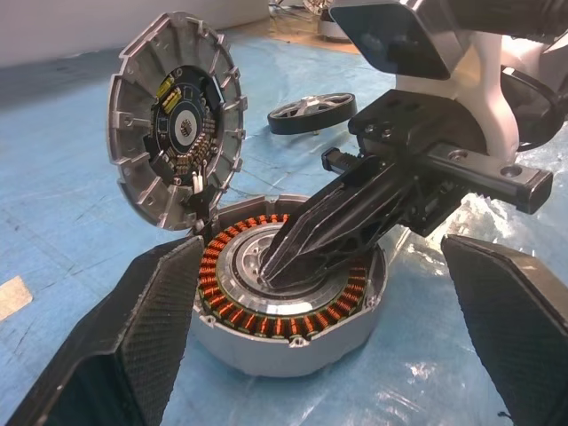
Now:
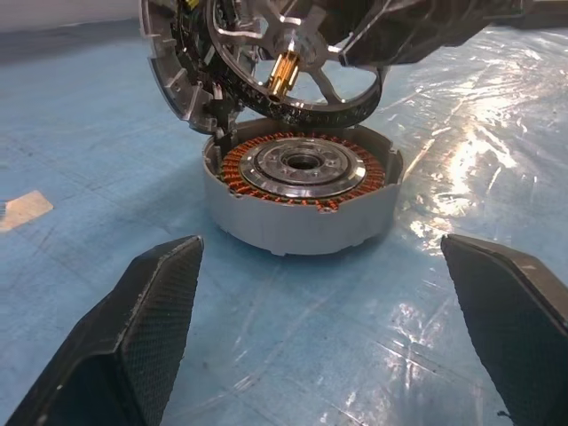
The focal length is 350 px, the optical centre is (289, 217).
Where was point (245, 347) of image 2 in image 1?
out of view
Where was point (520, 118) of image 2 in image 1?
hidden
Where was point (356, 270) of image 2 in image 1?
[334, 383]
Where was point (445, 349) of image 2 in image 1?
out of view
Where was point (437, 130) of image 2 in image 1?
hidden
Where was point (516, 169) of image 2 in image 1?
[513, 241]
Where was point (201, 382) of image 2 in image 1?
out of view
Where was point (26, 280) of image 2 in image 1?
out of view
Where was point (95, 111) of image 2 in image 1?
[86, 169]
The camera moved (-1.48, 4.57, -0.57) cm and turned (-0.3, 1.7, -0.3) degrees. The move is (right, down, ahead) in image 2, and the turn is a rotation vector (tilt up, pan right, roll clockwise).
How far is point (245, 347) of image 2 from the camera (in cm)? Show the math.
Same point in image 1: out of view, so can't triangulate
Depth by eye ≈ 11.9 cm
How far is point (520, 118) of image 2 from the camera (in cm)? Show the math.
Same point in image 1: hidden, so can't triangulate
Depth by eye ≈ 29.7 cm
